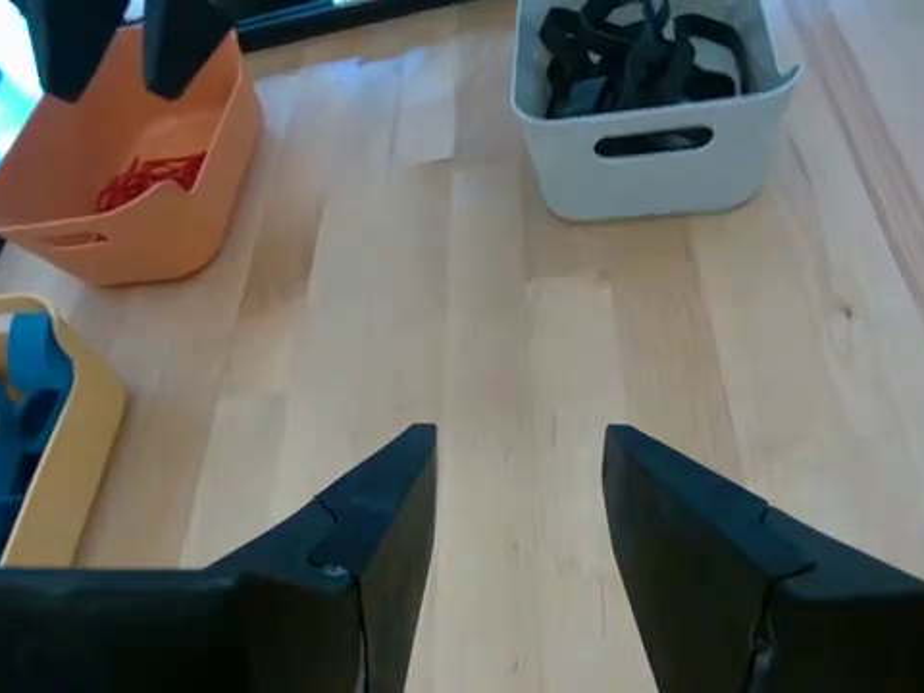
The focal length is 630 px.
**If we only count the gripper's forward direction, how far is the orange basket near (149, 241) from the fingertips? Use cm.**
29.5 centimeters

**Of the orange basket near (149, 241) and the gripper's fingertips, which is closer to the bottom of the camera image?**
the gripper's fingertips

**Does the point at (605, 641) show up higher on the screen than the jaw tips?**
no

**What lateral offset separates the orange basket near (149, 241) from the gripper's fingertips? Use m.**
left by 0.207 meters

